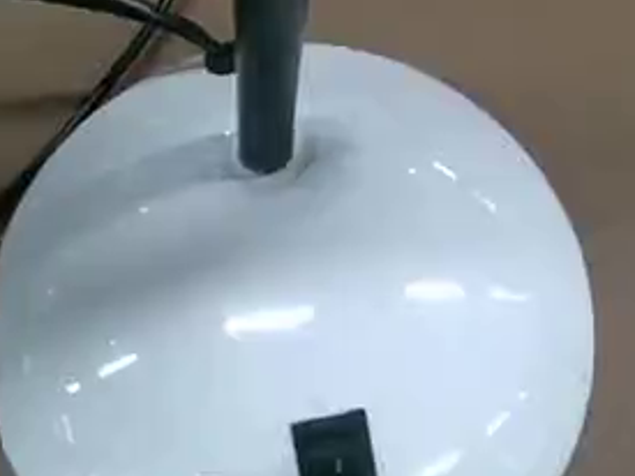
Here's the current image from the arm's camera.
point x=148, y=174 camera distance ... 20.8 centimetres.
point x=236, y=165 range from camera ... 20.4 centimetres.
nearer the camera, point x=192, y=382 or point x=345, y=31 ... Point x=192, y=382.
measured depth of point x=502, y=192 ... 21.4 centimetres.
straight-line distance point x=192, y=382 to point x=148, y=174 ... 4.9 centimetres.
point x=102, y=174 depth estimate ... 21.0 centimetres.
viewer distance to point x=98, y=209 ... 20.7 centimetres.
